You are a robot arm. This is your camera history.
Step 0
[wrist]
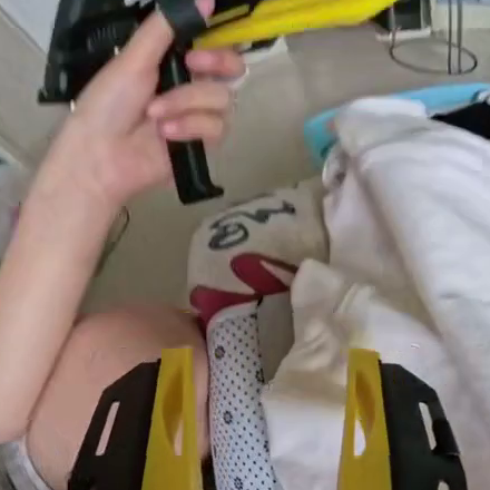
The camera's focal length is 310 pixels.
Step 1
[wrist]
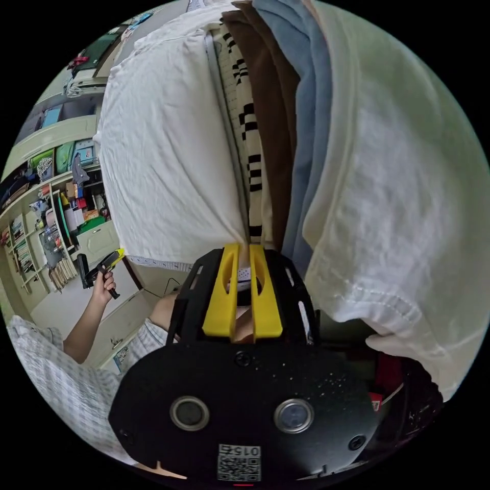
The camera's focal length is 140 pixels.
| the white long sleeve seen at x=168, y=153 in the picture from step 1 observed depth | 0.6 ft |
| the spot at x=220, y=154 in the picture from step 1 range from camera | 0.6 ft |
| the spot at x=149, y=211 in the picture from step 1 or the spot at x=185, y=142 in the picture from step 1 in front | The spot at x=185, y=142 in the picture from step 1 |
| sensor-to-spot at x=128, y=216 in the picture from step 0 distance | 4.7 ft |
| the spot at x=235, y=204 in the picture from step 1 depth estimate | 0.7 ft |
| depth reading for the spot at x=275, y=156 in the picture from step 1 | 0.5 ft |
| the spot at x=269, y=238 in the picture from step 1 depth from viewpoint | 0.7 ft |
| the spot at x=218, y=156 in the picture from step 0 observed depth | 4.5 ft |
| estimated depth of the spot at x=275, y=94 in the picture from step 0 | 4.9 ft |
